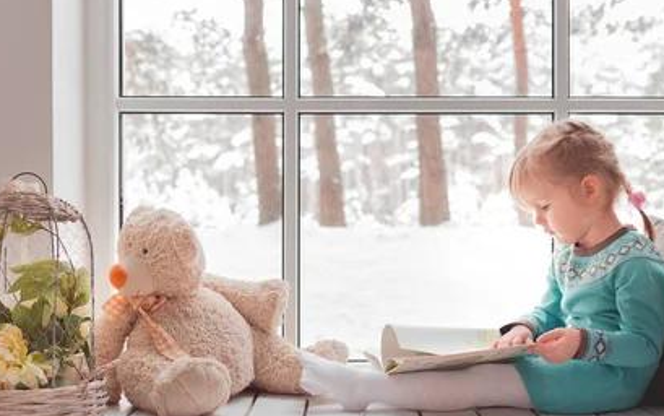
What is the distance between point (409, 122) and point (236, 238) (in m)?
0.46

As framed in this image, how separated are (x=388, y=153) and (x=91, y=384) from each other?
83 cm

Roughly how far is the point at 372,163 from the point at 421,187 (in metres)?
0.12

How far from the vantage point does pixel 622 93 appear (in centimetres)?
209

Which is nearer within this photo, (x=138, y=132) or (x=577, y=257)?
(x=577, y=257)

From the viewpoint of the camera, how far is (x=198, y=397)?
5.19 feet

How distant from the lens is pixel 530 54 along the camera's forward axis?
6.86ft

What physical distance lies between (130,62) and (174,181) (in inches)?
10.8

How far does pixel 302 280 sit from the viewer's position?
209 centimetres

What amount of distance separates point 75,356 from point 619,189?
100 cm

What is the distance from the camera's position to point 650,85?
6.86 feet

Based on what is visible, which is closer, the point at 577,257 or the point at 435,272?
the point at 577,257

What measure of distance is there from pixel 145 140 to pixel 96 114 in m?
0.12

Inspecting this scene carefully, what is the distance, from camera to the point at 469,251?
2100mm

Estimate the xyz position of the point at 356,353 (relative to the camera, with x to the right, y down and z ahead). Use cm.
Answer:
(5, 32, 209)

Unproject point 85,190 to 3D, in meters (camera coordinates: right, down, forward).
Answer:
(-0.52, -0.04, 2.08)

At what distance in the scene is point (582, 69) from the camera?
2.08m

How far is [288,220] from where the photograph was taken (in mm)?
2074

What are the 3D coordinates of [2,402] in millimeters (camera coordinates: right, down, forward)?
(-510, 301, 1515)

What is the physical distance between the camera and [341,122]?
210cm

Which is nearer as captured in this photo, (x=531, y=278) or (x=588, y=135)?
(x=588, y=135)
